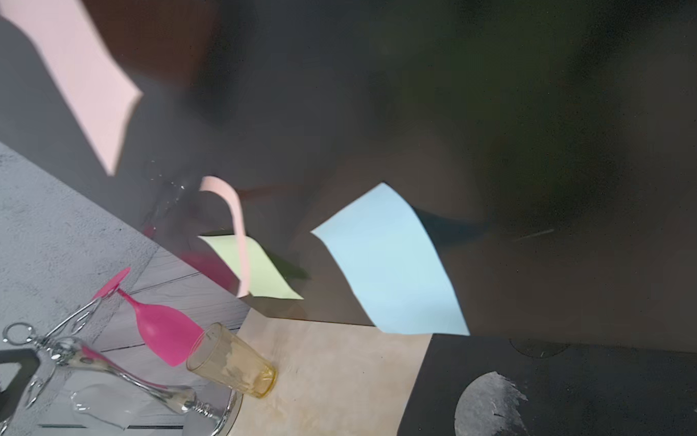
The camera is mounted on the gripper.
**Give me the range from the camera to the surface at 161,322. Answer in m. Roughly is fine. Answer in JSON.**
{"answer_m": 0.58}

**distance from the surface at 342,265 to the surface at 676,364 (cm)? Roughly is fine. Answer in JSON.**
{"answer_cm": 28}

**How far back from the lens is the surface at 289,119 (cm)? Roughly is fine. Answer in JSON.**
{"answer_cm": 13}

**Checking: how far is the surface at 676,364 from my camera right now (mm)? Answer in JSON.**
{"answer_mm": 253}

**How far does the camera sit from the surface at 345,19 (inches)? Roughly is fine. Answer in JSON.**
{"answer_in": 4}

